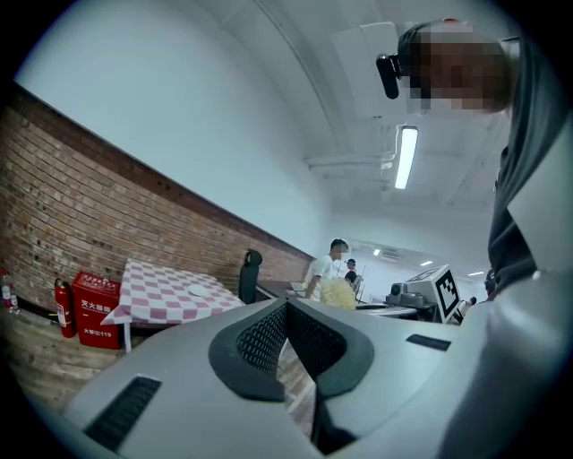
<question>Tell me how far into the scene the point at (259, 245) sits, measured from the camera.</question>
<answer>Approximately 1.79 m.</answer>
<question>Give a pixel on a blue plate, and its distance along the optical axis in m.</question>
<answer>I can't find the blue plate in this picture.</answer>
